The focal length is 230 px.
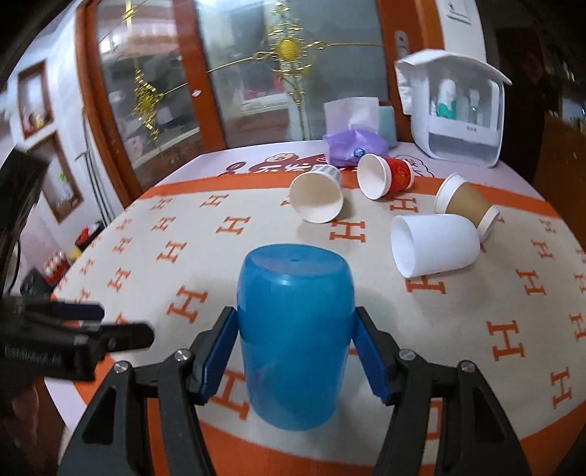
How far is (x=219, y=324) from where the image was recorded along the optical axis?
0.099 m

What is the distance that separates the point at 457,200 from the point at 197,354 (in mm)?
313

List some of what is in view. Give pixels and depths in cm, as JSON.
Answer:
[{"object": "blue cup", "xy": [295, 330], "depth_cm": 9.4}]

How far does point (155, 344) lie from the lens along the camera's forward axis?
19.5 centimetres

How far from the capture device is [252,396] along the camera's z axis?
4.83 inches

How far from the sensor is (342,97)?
1.931 feet

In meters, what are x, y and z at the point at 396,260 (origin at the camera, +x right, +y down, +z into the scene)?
(0.115, 0.009, 0.233)

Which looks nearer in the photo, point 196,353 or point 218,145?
point 196,353

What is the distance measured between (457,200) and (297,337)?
0.890ft

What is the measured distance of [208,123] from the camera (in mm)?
706

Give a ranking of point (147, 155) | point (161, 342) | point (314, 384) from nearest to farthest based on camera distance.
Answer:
point (314, 384) → point (161, 342) → point (147, 155)

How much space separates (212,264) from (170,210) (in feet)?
0.814

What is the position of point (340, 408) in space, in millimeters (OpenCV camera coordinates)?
(35, 117, 136)

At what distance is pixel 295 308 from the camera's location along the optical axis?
0.093 metres

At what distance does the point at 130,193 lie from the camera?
1077mm

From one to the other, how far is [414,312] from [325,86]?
0.709m

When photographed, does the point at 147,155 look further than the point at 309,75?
Yes

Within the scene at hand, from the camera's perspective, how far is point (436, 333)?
0.163 meters
